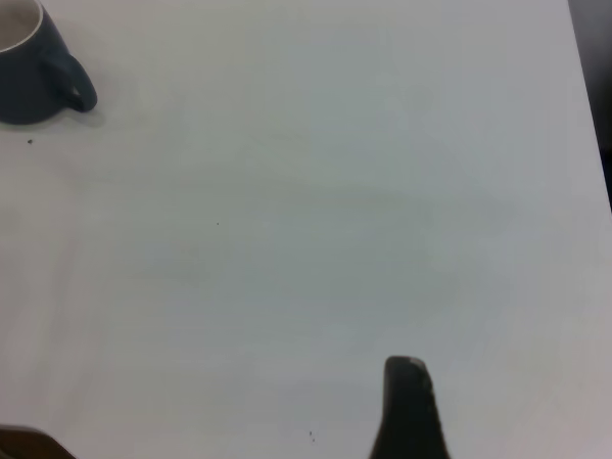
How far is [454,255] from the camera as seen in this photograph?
1.699 ft

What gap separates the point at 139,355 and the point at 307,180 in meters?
0.203

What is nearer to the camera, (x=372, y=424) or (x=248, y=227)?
(x=372, y=424)

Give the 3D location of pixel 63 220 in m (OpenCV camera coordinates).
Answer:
(-0.202, -0.008, 0.522)

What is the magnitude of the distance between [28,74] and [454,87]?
0.379 metres

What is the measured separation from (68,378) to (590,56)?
86.0 cm

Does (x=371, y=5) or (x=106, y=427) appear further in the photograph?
(x=371, y=5)

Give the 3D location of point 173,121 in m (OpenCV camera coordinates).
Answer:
(-0.122, -0.100, 0.573)

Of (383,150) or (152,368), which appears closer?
(152,368)

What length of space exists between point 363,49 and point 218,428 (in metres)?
0.387

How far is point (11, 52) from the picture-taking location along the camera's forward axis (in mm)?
470

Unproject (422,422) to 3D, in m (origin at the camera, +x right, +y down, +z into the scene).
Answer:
(0.019, 0.031, 0.100)

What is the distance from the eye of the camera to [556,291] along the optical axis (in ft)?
1.656

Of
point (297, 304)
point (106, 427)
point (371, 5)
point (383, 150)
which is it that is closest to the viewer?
point (106, 427)

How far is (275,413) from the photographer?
45.2 cm

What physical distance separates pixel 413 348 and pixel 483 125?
9.14 inches

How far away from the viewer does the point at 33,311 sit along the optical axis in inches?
19.04

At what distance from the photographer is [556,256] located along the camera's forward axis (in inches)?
20.51

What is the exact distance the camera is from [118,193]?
53.5 cm

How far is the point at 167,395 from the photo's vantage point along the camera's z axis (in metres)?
0.456

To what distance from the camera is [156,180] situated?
542 millimetres

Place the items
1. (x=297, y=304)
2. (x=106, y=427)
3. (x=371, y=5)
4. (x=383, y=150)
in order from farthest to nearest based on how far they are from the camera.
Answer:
1. (x=371, y=5)
2. (x=383, y=150)
3. (x=297, y=304)
4. (x=106, y=427)

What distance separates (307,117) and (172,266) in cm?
19.0
